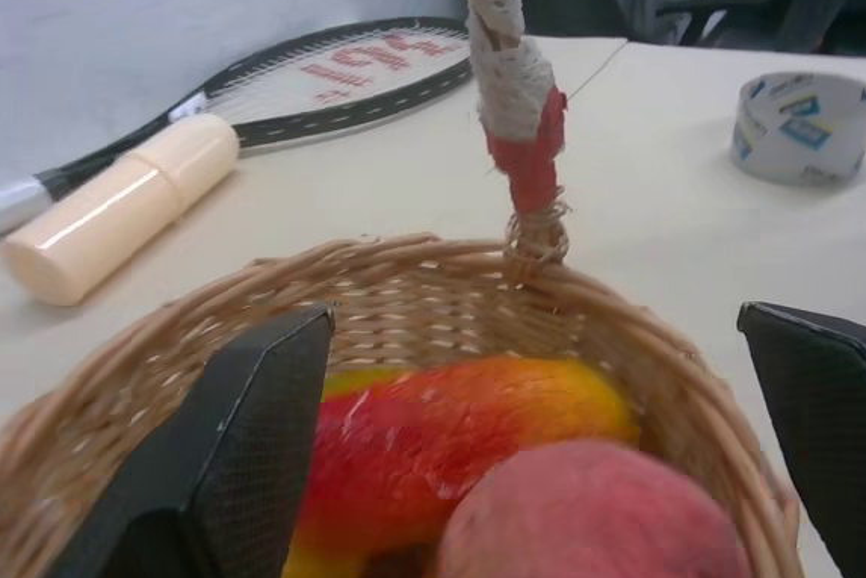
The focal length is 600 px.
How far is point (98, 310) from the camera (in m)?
0.370
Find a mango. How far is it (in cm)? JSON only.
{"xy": [442, 441], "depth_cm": 15.7}
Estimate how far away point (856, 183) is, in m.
0.393
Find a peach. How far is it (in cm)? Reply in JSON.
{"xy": [591, 545], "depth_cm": 10.8}
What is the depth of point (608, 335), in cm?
18.0
